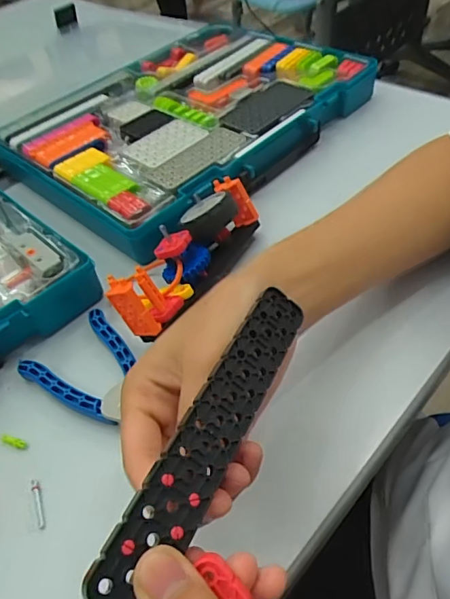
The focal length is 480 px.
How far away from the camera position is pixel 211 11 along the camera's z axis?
2.383m

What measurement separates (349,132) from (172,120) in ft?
0.643

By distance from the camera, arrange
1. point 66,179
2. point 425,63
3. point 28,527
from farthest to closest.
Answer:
point 425,63 → point 66,179 → point 28,527

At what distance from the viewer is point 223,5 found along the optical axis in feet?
7.843

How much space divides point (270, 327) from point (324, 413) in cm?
11.4

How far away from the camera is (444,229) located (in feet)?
1.097

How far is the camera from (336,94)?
50.4 centimetres

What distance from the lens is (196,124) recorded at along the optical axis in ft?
1.580

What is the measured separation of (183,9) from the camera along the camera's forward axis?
233.7 centimetres

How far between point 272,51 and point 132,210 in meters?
0.306

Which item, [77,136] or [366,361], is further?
[77,136]

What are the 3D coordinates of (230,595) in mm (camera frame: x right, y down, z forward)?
(2, 101, 162)

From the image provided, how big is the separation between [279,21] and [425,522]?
6.396 feet

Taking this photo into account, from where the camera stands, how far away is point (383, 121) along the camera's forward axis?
547 mm

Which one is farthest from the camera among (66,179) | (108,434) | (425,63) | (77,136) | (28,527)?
(425,63)

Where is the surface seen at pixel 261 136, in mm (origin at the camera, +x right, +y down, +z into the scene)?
(34, -154, 449)

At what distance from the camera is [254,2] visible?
5.426 feet

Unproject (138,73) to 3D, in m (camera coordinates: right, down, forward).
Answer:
(-0.105, -0.275, 0.577)

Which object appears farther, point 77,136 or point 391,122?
point 391,122

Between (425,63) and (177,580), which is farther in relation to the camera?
(425,63)

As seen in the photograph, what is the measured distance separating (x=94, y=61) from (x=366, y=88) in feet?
1.609

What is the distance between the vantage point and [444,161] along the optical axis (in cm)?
34.1

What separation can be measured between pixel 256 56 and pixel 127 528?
1.819 feet
